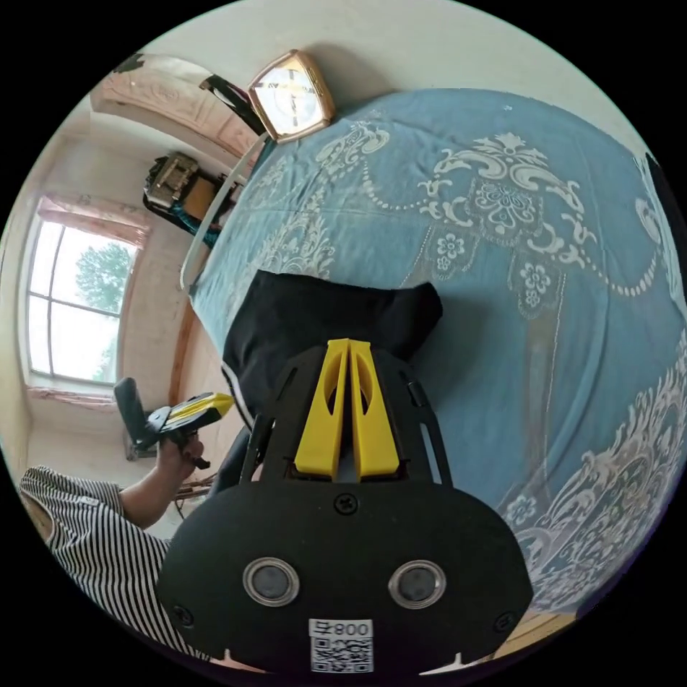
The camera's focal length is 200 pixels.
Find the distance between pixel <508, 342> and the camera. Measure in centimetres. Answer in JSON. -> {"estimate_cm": 19}
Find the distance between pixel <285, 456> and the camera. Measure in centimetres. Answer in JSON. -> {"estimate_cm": 6}
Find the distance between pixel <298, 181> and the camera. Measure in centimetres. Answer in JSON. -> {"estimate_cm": 51}
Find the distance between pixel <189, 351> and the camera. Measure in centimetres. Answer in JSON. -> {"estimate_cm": 278}
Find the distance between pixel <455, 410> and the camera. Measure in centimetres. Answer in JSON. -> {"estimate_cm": 21}
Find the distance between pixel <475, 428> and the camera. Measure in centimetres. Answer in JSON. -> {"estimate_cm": 20}
